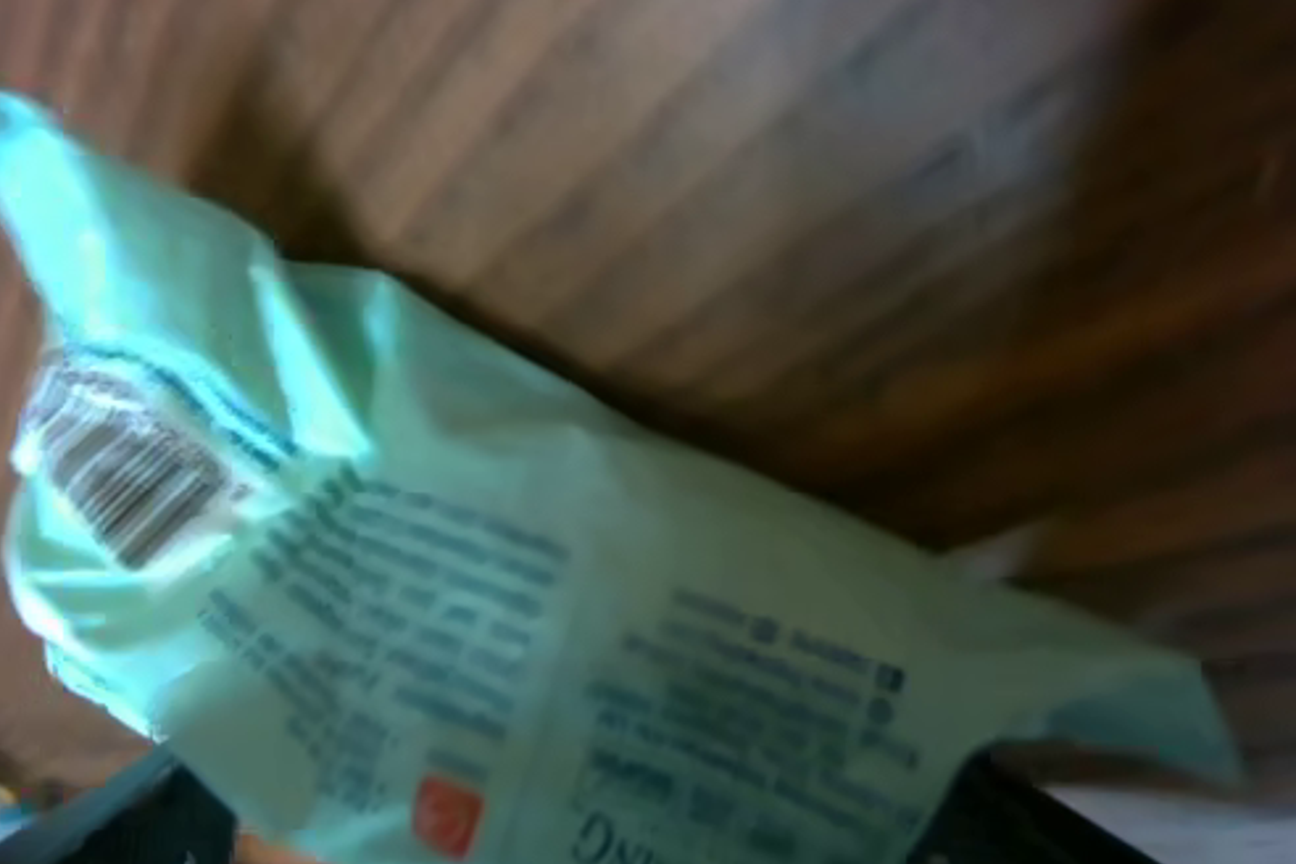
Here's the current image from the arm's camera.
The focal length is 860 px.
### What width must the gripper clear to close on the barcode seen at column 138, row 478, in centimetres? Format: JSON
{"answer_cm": 1.2}

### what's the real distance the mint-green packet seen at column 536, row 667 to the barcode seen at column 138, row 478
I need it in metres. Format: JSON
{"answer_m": 0.046}

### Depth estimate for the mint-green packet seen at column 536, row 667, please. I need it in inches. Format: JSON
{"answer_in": 3.0}

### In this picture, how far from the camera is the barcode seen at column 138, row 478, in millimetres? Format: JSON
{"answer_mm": 87}

